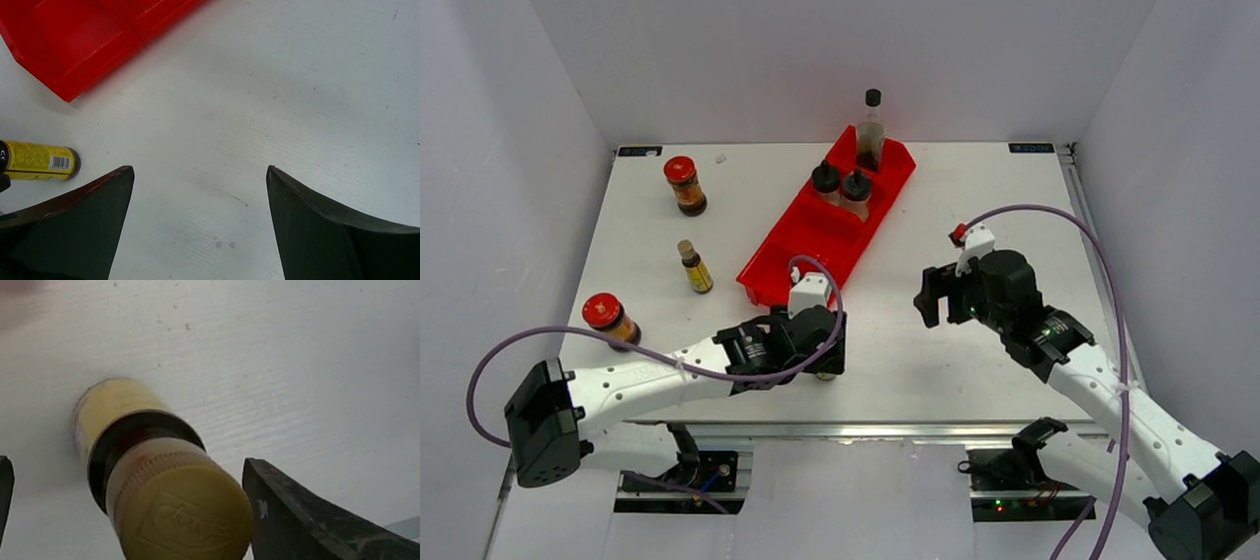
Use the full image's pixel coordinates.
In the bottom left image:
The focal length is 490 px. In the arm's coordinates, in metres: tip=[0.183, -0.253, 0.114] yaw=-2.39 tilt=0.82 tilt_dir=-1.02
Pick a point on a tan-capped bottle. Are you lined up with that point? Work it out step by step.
Tan-capped bottle: at (164, 509)
Spot straight below the gripper: (124, 468)
Gap right in the picture ≈ 0.000 m
Gap up in the picture ≈ 0.003 m
Picture right, in the arm's axes = (cos(yaw), sin(yaw)) = (cos(-2.39), sin(-2.39)) = (-0.731, -0.683)
Picture up, in the arm's axes = (-sin(yaw), cos(yaw)) = (0.683, -0.731)
Move = gap right * picture right + gap up * picture up = 0.000 * (-0.731, -0.683) + 0.003 * (0.683, -0.731) = (0.002, -0.002) m
Target = tip + move = (0.183, -0.253) + (0.002, -0.002) = (0.185, -0.255) m
Length of the move = sqrt(0.002^2 + (-0.002)^2) = 0.003 m
Lined up (within 0.02 m)? 0.003 < 0.02, so yes
